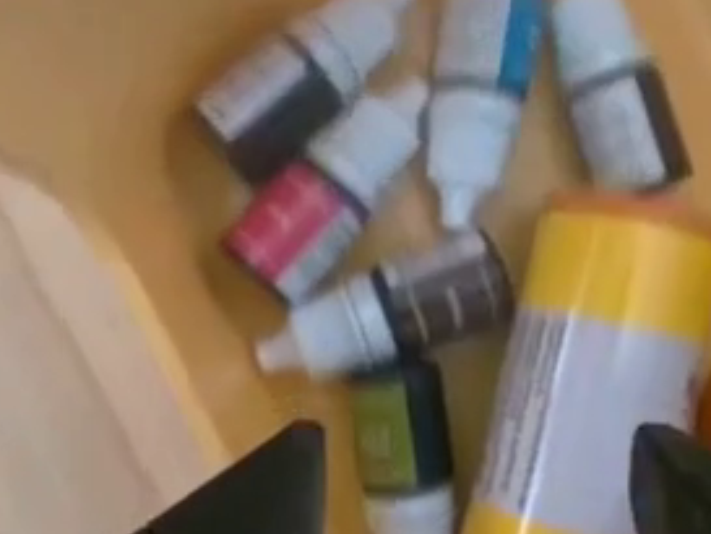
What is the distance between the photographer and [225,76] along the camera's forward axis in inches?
6.22

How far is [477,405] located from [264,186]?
60mm

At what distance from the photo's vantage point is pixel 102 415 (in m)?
0.171

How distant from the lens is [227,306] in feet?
0.535

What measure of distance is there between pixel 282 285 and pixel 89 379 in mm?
48

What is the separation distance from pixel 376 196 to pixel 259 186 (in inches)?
0.86

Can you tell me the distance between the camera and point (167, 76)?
0.147 meters

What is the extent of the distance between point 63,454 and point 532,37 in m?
0.123

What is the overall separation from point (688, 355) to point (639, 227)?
0.023 meters

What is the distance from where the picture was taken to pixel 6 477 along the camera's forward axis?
17.0 centimetres

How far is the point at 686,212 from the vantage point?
140mm

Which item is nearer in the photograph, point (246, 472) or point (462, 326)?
point (246, 472)

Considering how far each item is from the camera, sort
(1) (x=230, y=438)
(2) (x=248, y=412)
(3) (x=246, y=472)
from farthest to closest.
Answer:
(2) (x=248, y=412) → (1) (x=230, y=438) → (3) (x=246, y=472)

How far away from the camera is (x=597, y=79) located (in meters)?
0.159

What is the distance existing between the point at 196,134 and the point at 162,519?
97 mm

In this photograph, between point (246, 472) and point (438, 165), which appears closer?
point (246, 472)

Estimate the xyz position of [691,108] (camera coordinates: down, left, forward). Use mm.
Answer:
(-32, -68, 171)

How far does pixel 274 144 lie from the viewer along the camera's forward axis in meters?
0.157

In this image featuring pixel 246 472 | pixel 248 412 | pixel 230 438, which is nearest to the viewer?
pixel 246 472

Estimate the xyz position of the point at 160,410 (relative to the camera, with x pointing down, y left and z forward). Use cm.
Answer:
(2.9, 3.9, 17.2)

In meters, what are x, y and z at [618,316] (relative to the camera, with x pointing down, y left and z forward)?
(0.008, -0.044, 0.139)

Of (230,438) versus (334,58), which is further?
(334,58)

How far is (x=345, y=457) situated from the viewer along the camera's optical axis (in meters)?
0.165
